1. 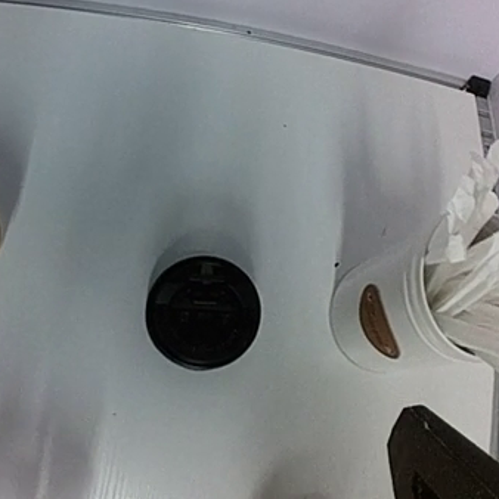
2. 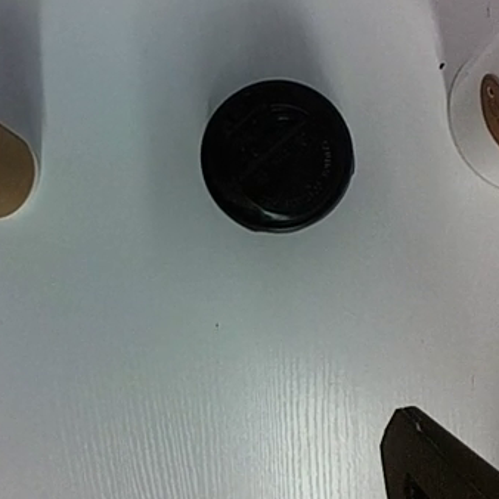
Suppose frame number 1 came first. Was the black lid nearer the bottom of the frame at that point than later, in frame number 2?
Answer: yes
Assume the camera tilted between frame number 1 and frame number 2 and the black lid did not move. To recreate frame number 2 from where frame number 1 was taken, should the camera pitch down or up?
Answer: down
